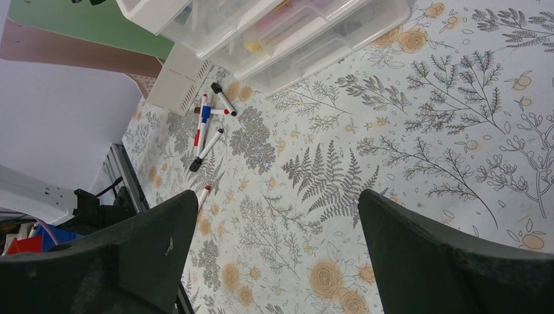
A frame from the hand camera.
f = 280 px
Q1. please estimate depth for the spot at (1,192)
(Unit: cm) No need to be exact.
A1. 47 cm

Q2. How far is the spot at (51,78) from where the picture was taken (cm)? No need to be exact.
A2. 72 cm

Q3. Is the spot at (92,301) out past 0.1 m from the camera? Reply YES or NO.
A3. NO

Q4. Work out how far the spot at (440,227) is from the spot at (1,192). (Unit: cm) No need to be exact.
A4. 64 cm

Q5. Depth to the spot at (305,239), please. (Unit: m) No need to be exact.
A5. 0.37 m

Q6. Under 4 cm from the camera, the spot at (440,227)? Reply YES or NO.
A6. NO

